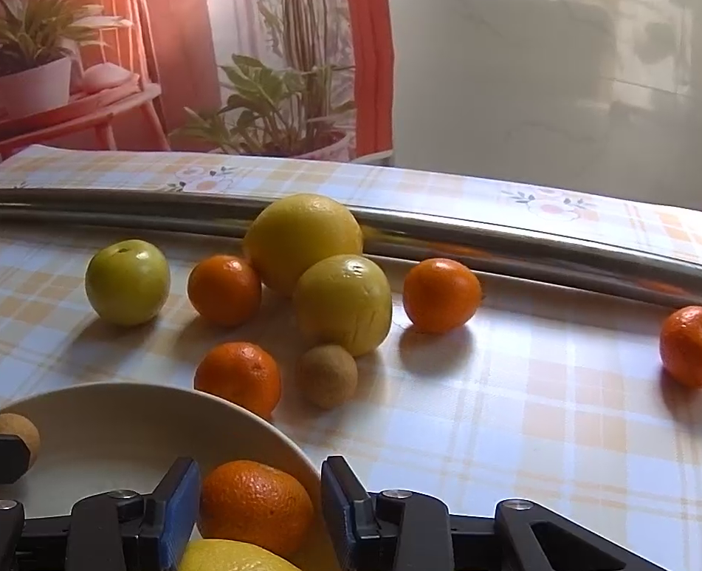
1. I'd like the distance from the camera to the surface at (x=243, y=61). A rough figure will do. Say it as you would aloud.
Ninety-seven centimetres
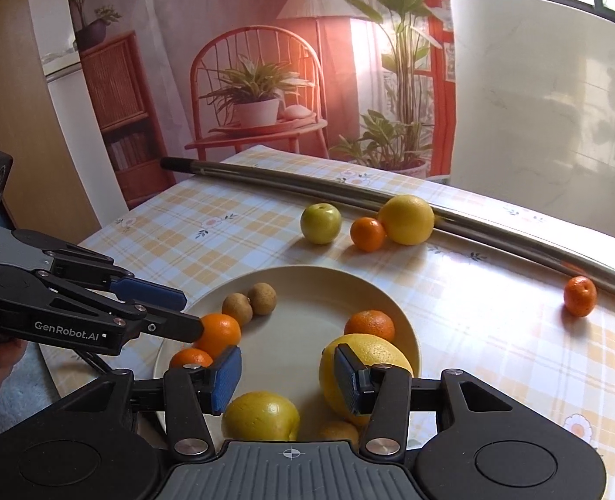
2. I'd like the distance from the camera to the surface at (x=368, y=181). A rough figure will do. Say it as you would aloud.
Fifty-two centimetres
